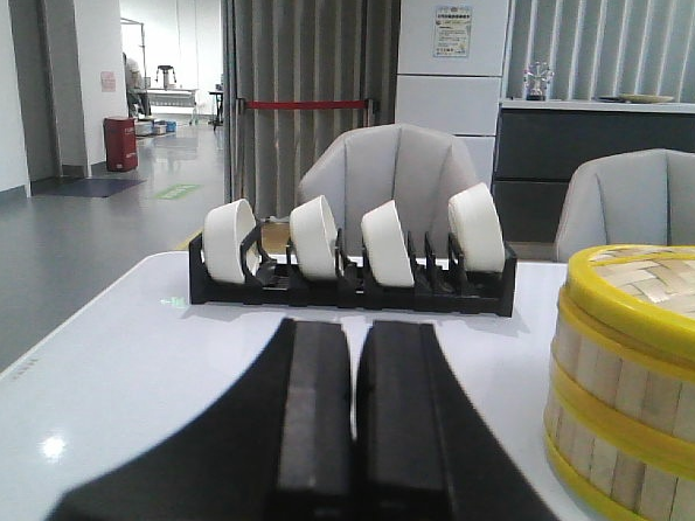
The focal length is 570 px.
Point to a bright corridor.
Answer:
(157,119)

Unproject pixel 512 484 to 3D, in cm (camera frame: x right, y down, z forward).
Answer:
(2.2, 3.0, 7.8)

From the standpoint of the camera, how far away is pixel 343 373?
10.5cm

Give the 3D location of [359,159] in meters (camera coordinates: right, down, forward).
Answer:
(0.032, -0.276, 1.553)

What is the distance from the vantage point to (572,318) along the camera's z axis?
15.78 inches

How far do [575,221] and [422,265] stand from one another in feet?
1.22

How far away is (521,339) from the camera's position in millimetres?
653

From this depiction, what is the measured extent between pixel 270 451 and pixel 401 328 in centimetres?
4.5

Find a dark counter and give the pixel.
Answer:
(611, 141)

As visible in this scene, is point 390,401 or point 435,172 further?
point 435,172

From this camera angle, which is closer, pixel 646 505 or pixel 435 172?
pixel 646 505

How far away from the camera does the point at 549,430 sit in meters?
0.45

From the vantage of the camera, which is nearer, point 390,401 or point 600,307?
point 390,401

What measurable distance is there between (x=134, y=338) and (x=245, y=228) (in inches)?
7.99

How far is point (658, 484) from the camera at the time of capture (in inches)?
13.97

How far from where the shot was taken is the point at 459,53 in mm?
3043

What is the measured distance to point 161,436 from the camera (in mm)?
460

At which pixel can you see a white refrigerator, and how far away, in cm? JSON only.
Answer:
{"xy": [452, 55], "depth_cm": 305.3}

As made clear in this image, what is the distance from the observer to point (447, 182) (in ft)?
4.82

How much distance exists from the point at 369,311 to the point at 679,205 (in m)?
0.70
